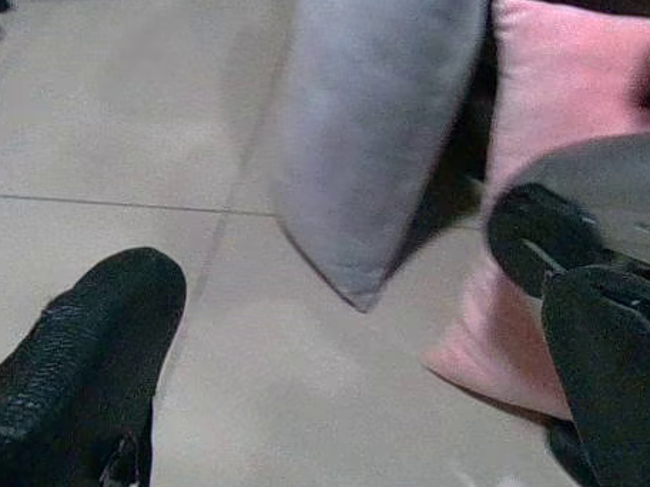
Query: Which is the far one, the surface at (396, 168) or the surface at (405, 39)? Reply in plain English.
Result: Of the surface at (396, 168) and the surface at (405, 39), the one sitting further away is the surface at (396, 168).
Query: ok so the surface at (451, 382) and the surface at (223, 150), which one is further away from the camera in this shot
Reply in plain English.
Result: Of the surface at (451, 382) and the surface at (223, 150), the camera is farther from the surface at (223, 150).
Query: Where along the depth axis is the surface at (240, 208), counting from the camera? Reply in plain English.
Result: The distance between the camera and the surface at (240, 208) comes out to 82.4 cm.
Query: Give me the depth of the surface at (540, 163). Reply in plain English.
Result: In camera coordinates, the surface at (540, 163) has a depth of 38.6 cm.
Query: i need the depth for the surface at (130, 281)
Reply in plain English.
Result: The distance between the lens and the surface at (130, 281) is 8.5 cm.
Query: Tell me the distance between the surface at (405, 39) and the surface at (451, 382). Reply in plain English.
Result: A straight line from the surface at (405, 39) to the surface at (451, 382) would be 36.2 cm long.
